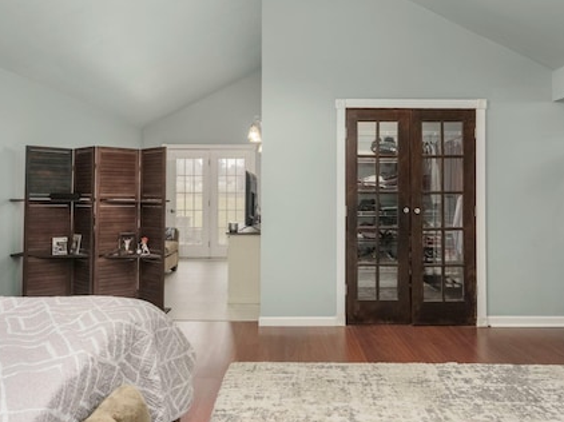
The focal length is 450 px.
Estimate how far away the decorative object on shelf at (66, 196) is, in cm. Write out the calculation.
Opposite edges: (48, 196), (79, 196)
Physical size ≈ 28.3 cm
Size in pixels = 79 - 48 = 31 px
Depth = focal length * physical size / size in pixels = 450 * 28.3 / 31 = 410.8 cm
